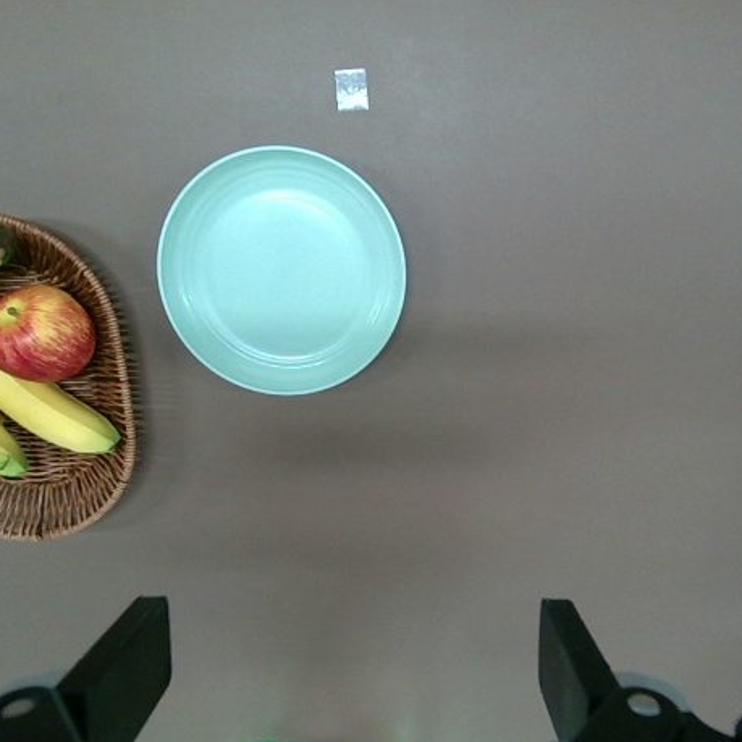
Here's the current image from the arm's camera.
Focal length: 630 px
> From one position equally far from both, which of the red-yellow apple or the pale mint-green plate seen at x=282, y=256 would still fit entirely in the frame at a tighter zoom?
the red-yellow apple
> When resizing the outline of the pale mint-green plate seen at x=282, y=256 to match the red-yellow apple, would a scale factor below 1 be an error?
no
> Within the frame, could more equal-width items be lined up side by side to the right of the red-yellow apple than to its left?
yes
